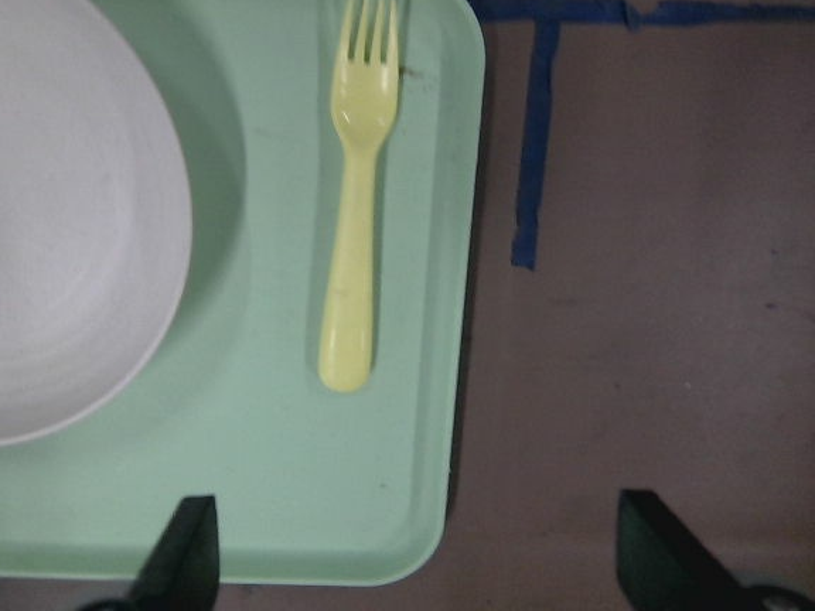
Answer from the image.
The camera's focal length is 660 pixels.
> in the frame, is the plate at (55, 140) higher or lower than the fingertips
In the frame, the plate at (55, 140) appears higher than the fingertips.
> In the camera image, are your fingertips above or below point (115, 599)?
In the camera image, the fingertips are above point (115, 599).
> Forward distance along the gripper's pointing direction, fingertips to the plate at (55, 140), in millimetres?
101 millimetres.
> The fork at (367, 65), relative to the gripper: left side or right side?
Left, judging by the image.
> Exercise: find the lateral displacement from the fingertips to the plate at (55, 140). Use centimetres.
13.2 centimetres left or so.
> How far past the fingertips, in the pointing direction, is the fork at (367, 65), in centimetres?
About 10.2 centimetres, forward only.
